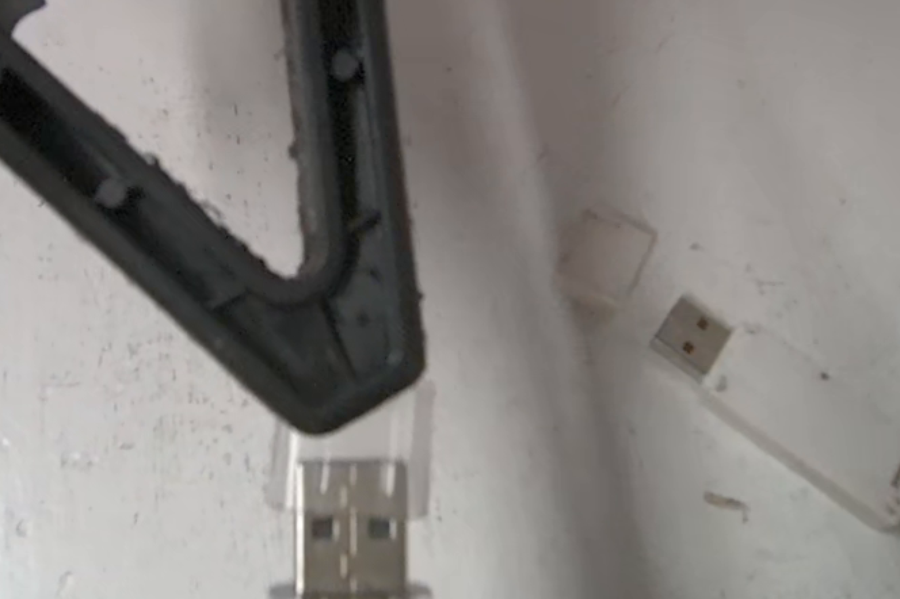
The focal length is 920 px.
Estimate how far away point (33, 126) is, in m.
0.086
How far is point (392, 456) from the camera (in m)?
0.099
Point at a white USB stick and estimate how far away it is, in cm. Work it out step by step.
Location: (775, 396)
Edge pixels: (763, 450), (822, 369)
Size in the image = √((822 - 763)² + (450 - 369)²) = 100 px
Real size ≈ 2.0 cm
Distance from the camera = focal length · real size / size in the image = 920 · 2.0 / 100 = 18.4 cm
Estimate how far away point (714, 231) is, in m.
0.205
